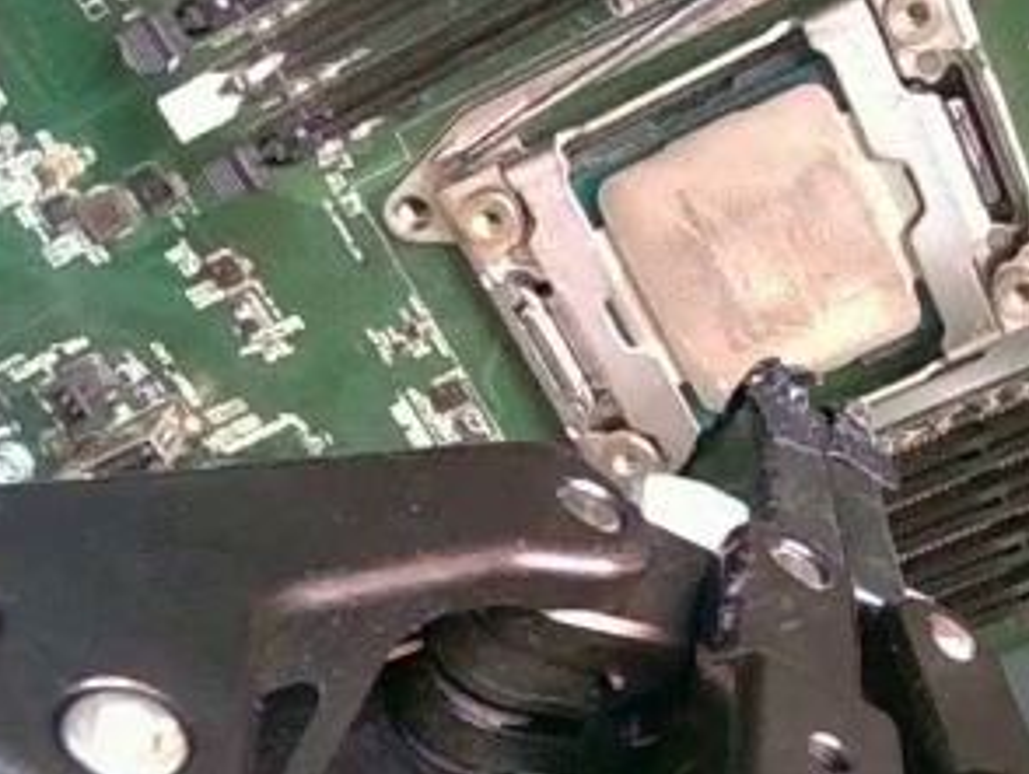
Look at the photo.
A gripper closing on the cpu needs an opening of about 1.7 in.
The camera is separated from the cpu by 8.3 in.
